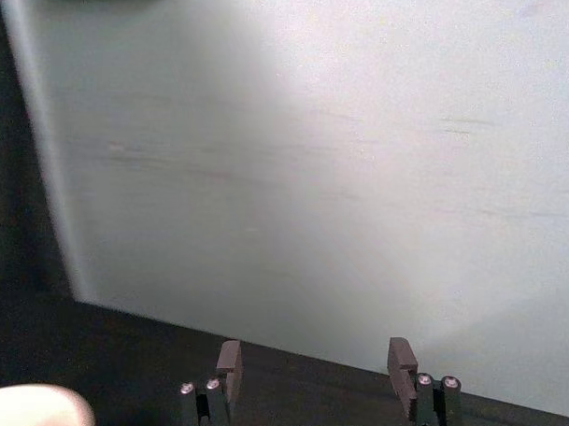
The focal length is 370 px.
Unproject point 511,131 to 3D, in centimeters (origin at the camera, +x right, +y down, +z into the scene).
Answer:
(35.7, -12.9, 57.1)

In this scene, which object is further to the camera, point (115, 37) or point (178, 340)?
point (115, 37)

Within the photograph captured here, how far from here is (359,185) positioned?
66.6cm

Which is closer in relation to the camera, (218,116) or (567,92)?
(567,92)

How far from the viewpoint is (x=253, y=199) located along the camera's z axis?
2.401 feet

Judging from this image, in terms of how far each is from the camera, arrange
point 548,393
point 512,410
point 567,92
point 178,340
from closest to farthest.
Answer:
point 512,410 → point 178,340 → point 567,92 → point 548,393

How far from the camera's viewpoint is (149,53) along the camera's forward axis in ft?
2.35

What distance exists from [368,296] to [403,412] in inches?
14.08

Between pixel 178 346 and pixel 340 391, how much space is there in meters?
0.20

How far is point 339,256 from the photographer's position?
0.71 metres

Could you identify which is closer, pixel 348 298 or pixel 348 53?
pixel 348 53

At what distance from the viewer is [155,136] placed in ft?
2.49

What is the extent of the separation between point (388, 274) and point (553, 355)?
0.33m

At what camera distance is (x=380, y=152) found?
64.0cm

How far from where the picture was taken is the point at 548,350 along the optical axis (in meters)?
0.65

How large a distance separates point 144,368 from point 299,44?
0.55 metres

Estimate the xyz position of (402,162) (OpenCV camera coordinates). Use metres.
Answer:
(0.203, -0.088, 0.634)

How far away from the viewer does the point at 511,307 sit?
65.1cm

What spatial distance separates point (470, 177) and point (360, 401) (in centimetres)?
41.3

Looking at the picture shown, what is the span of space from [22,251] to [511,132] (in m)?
0.97

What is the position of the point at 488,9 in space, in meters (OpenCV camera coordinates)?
(0.302, -0.301, 0.539)

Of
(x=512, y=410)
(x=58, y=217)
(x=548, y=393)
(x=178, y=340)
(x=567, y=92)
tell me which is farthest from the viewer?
(x=58, y=217)

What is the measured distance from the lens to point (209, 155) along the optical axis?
73.4 centimetres
